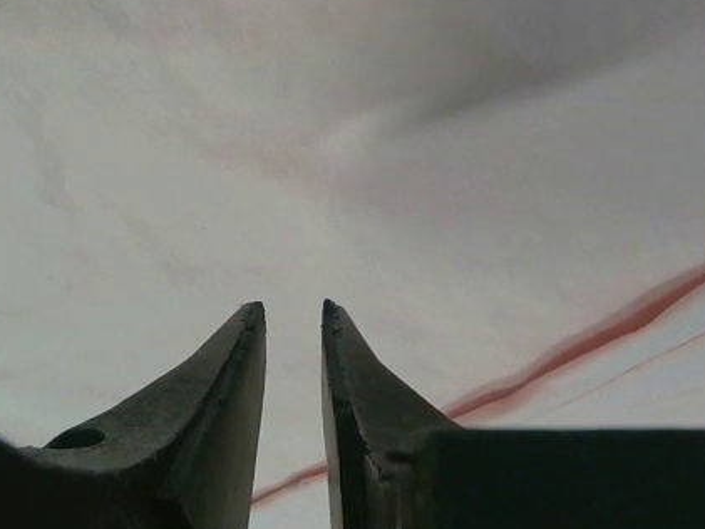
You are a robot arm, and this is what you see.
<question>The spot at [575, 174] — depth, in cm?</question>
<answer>18.9 centimeters.</answer>
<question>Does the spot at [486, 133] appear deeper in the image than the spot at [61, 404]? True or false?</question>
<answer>False.</answer>
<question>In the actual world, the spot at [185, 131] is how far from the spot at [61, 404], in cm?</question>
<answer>13.0 centimeters.</answer>
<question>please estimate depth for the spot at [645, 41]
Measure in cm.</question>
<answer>16.8 centimeters.</answer>
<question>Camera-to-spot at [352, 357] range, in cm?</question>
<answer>11.1 centimeters.</answer>
